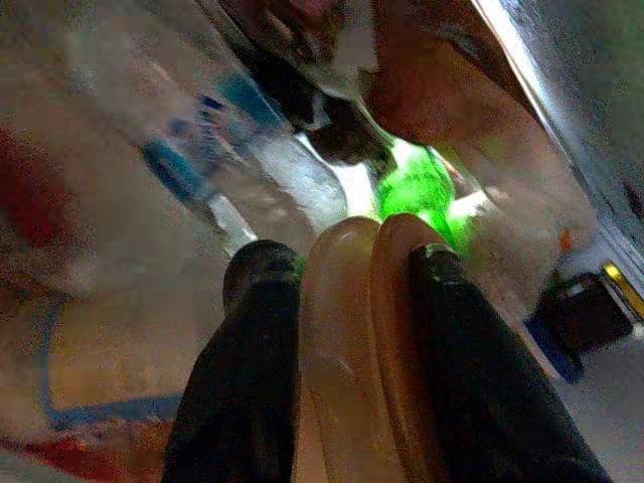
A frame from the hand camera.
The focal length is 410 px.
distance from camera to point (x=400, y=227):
9.2 cm
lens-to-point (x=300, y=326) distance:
7.8 cm
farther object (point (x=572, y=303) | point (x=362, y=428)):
point (x=572, y=303)
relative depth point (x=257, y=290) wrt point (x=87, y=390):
-14.6 cm
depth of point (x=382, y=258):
8.2 cm
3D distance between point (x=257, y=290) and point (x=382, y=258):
2.6 cm
